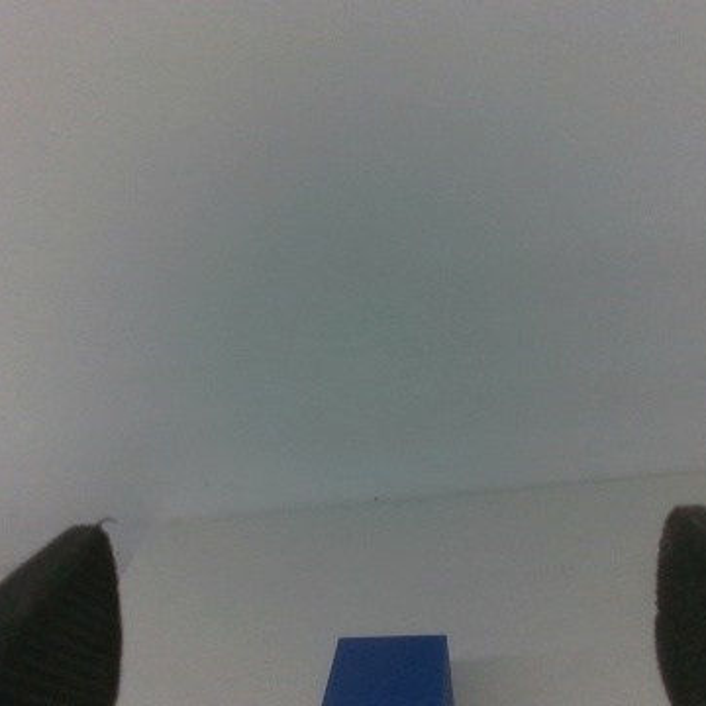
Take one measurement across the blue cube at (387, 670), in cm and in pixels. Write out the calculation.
Physical size ≈ 5.2 cm
Edges: (330, 670), (450, 670)
Apparent size = 450 - 330 = 120 px
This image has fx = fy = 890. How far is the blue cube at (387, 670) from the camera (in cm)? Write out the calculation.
Distance from the camera = focal length * physical size / apparent size = 890 * 5.2 / 120 = 38.6 cm
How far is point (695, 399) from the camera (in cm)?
63.0
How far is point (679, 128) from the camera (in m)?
0.57
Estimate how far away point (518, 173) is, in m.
0.58
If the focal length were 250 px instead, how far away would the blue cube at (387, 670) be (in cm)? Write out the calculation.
Distance from the camera = focal length * physical size / apparent size = 250 * 5.2 / 120 = 10.8 cm
